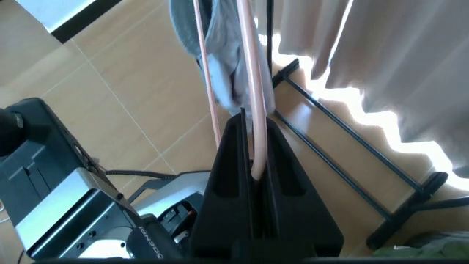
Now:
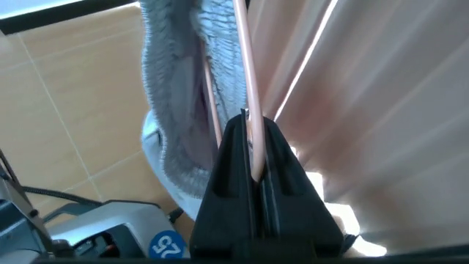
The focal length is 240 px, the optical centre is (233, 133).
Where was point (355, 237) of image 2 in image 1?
[447, 174]
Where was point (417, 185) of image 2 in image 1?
out of view
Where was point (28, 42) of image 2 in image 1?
[81, 44]
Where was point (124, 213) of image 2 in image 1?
[196, 183]
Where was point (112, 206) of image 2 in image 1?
[184, 178]
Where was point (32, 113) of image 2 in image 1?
[101, 107]
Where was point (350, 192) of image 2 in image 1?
[434, 127]
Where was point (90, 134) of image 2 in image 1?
[151, 116]
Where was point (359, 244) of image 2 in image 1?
[452, 180]
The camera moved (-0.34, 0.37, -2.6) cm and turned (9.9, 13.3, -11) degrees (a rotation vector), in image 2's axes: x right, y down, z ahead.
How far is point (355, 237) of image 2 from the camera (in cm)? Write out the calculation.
Same point in image 1: (447, 174)
Lens distortion: small
Without the rotation = (447, 174) rotated by (-9.9, -13.3, 11) degrees = (358, 240)
Parallax in x = 358 - 355 = 3 px, too small to triangulate
Depth ~ 98.5 cm
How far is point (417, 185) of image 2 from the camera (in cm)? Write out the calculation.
Same point in image 1: out of view, so can't triangulate
Depth ~ 69.1 cm
